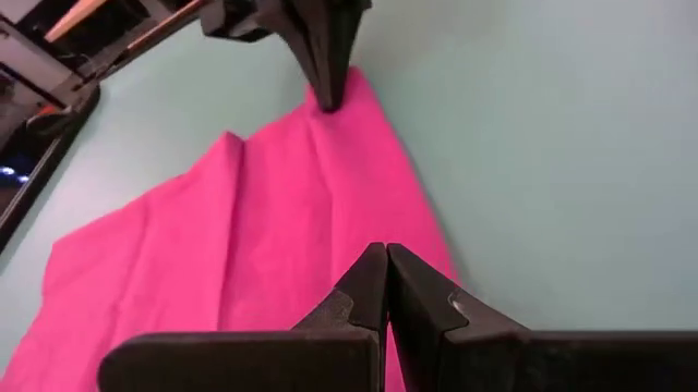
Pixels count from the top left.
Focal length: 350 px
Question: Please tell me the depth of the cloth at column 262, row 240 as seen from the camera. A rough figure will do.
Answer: 23 cm

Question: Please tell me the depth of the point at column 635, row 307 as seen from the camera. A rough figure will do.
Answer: 12 cm

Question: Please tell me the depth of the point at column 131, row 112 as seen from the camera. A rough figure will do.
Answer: 53 cm

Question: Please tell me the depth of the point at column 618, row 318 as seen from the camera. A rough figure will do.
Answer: 12 cm

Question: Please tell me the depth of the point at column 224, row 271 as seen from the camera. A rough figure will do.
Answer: 23 cm

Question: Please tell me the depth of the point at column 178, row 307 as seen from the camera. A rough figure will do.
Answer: 23 cm

